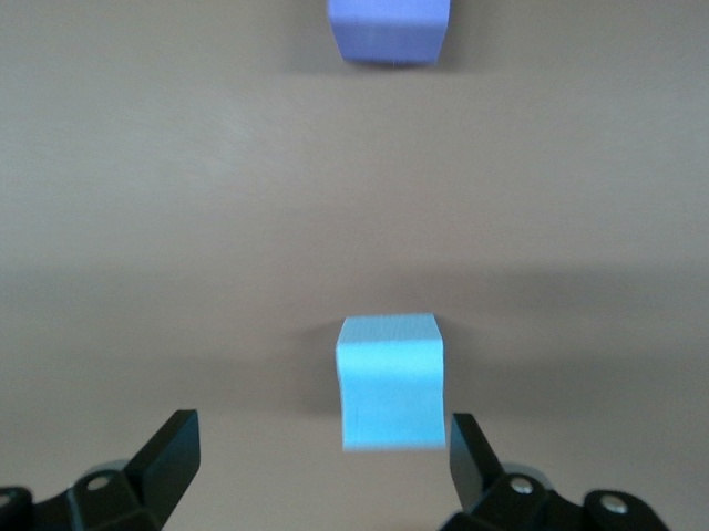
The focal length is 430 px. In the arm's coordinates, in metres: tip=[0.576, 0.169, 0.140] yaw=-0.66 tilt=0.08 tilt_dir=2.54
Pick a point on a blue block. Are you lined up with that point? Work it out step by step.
Blue block: pixel (390, 354)
Spot straight below the gripper: (345, 367)
Error right in the picture ≈ 0.024 m
Error up in the picture ≈ 0.007 m
Picture right, in the arm's axes = (cos(yaw), sin(yaw)) = (cos(-0.66), sin(-0.66)) = (0.790, -0.613)
Picture up, in the arm's axes = (-sin(yaw), cos(yaw)) = (0.613, 0.790)
Move = error right · picture right + error up · picture up = 0.024 · (0.790, -0.613) + 0.007 · (0.613, 0.790) = (0.023, -0.009) m
Goal = tip + move = (0.576, 0.169) + (0.023, -0.009) = (0.599, 0.160) m
Distance to move = √(0.023² + (-0.009)²) = 0.025 m
Lined up (within 0.02 m)? 0.025 ≥ 0.02, so no
